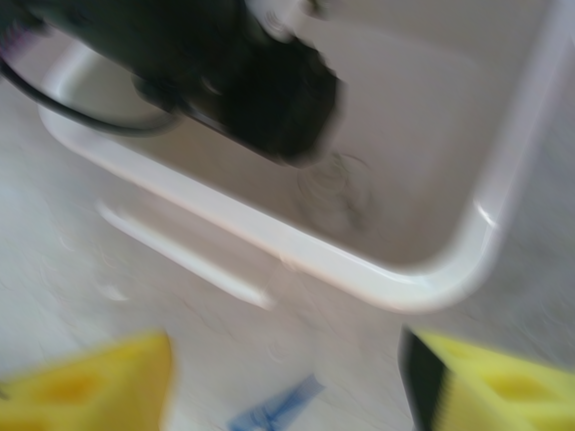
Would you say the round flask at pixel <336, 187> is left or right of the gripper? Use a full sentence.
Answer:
To reach the round flask at pixel <336, 187>, the hand has to go right.
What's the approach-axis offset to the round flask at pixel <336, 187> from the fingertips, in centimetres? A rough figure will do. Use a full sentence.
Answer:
The gripper's remaining advance to be level with the round flask at pixel <336, 187> is 17 centimetres.
